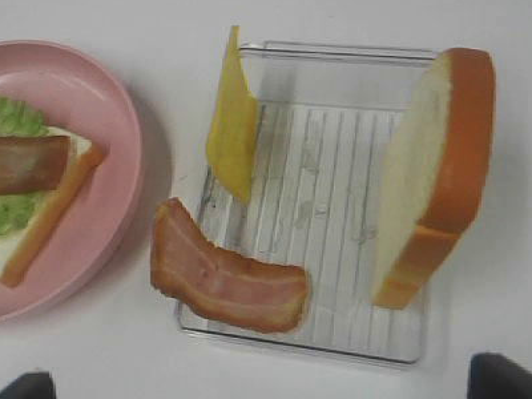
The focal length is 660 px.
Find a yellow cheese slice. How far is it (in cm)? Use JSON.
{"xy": [232, 140], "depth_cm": 41.7}
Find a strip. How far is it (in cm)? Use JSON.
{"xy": [238, 290], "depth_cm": 38.9}
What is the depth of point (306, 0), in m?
0.49
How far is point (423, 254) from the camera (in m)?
0.32
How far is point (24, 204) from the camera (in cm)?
42.6
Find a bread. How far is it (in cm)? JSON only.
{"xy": [439, 150], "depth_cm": 29.2}
